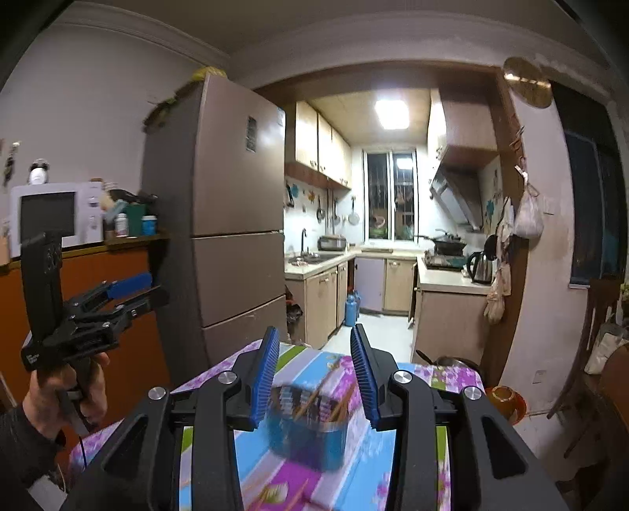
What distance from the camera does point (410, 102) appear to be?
1.76 meters

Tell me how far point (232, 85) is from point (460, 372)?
4.563 ft

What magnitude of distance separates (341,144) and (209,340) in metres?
2.79

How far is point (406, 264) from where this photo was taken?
276.6 centimetres

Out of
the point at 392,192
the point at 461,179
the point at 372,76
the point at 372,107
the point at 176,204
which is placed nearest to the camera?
the point at 176,204

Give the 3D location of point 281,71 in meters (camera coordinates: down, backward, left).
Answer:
(-1.335, -1.233, 0.216)

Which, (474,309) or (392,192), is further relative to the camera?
(392,192)

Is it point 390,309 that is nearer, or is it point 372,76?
point 372,76

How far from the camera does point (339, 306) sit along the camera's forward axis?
2.51 meters

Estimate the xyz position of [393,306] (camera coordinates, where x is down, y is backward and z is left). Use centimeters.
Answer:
(48.7, -294.1, -102.3)

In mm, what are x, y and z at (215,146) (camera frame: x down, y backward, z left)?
(-474, -809, 381)

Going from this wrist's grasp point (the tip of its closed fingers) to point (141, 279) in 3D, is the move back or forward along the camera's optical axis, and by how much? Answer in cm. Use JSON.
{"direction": "forward", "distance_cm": 10.6}

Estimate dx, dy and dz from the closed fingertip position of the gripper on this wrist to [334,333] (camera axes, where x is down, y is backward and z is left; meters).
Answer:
(0.663, -2.394, -0.230)

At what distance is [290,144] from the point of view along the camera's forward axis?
1806 mm

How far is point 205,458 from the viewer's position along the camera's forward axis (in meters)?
0.04

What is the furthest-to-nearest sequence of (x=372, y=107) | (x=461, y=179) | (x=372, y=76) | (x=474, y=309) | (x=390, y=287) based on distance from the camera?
1. (x=390, y=287)
2. (x=372, y=107)
3. (x=461, y=179)
4. (x=474, y=309)
5. (x=372, y=76)

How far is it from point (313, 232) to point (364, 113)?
162.0cm

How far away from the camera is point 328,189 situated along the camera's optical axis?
3379 millimetres

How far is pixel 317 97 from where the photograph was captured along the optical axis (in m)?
1.41

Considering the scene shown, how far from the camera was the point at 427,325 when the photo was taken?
1.42m

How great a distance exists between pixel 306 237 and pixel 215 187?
2051 mm

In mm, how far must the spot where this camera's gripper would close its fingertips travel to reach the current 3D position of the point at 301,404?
336

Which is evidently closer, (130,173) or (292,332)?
(130,173)

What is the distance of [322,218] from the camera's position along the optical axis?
333.3 centimetres

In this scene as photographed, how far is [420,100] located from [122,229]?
7.955 ft

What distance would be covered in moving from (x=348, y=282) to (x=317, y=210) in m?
1.04

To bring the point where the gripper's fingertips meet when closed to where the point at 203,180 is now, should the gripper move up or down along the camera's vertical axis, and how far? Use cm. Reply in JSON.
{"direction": "up", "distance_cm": 36.1}
